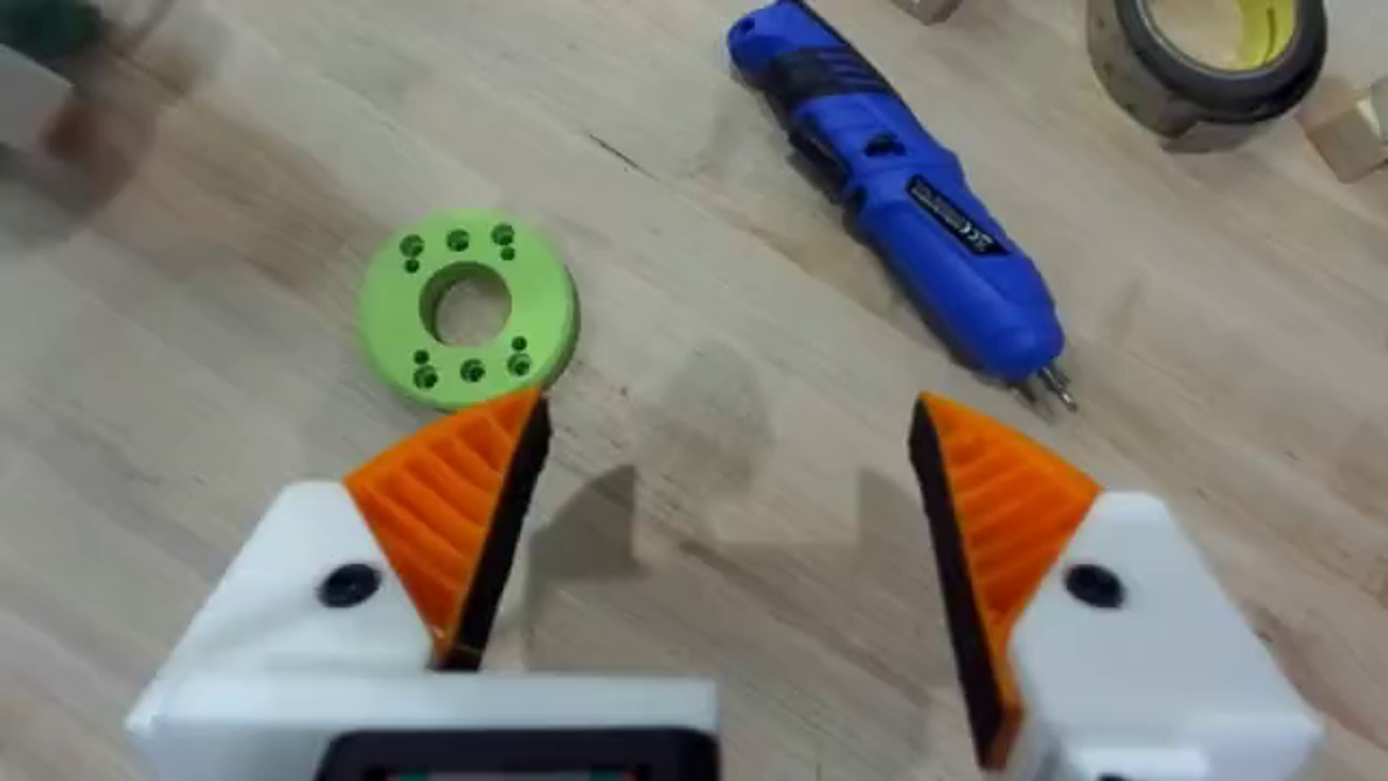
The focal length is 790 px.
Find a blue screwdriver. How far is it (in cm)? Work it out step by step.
Pixel: (901, 185)
Edge pixels: (865, 243), (961, 171)
Span in pixels = √((961 - 865)² + (243 - 171)²) = 120 px
Physical span ≈ 5.0 cm
Distance from the camera = focal length · physical span / span in pixels = 790 · 5.0 / 120 = 32.9 cm
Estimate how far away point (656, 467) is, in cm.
34.6
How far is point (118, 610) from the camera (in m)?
0.318
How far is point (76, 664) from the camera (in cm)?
31.3
